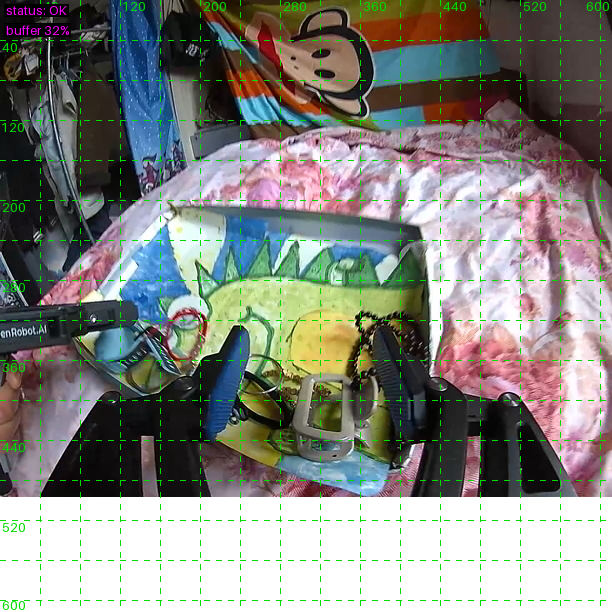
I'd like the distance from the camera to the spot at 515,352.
17.3 centimetres
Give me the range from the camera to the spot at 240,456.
15.5 centimetres
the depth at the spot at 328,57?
115.1 centimetres
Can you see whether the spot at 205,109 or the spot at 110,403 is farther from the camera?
the spot at 205,109
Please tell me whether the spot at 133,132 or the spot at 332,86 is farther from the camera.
the spot at 332,86
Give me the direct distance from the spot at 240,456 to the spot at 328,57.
155.1 centimetres
